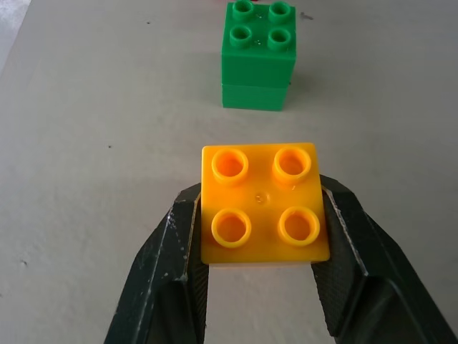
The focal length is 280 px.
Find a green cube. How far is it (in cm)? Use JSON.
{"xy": [257, 56], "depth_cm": 11.2}
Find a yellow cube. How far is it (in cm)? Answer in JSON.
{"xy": [263, 203], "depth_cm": 7.8}
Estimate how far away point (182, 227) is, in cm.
7.1
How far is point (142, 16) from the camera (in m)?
0.167
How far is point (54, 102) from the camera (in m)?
0.147
